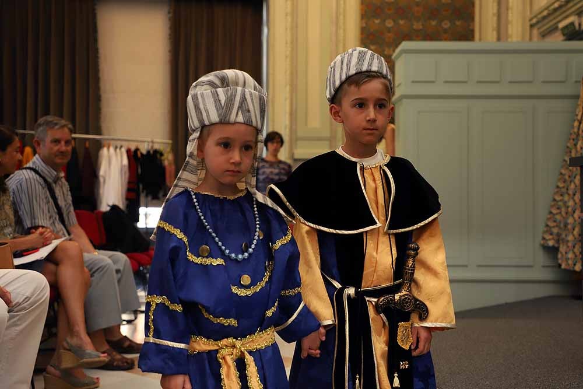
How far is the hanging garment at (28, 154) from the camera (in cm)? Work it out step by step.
Edge pixels: (28, 145), (24, 166)
Real size ≈ 20.8 cm
Apparent size = √((28 − 24)² + (166 − 145)²) = 21 px
Focal length ≈ 660 px
Depth = focal length × real size / apparent size = 660 × 20.8 / 21 = 653.7 cm
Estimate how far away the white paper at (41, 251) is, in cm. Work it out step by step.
Edge pixels: (13, 263), (66, 239)
Real size ≈ 27.7 cm
Apparent size = √((66 − 13)² + (263 − 239)²) = 58 px
Depth = focal length × real size / apparent size = 660 × 27.7 / 58 = 315.2 cm
